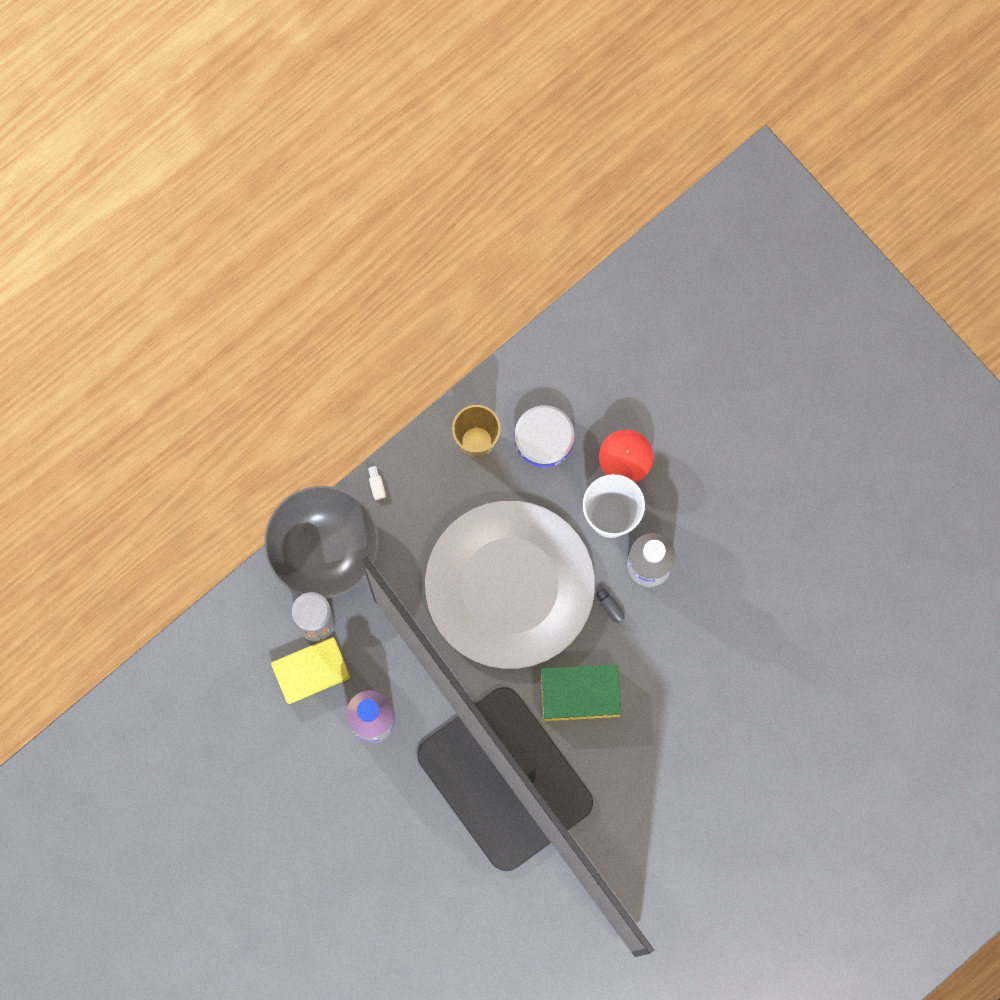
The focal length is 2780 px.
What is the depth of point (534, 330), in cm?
401.4
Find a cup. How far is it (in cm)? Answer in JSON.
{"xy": [613, 505], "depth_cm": 396.6}
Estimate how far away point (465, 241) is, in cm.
497.7
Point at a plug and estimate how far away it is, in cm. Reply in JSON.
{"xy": [610, 606], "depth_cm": 392.5}
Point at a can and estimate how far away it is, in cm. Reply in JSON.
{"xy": [313, 617], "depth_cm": 380.7}
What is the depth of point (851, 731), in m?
3.914
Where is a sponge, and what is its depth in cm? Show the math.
Location: (580, 692)
Opposite edges: (542, 694), (619, 690)
Size in pixels = sqrt((619 - 542)^2 + (694 - 690)^2) = 77 px
True size ≈ 10.9 cm
Distance = focal length * true size / size in pixels = 2780 * 10.9 / 77 = 393.5 cm
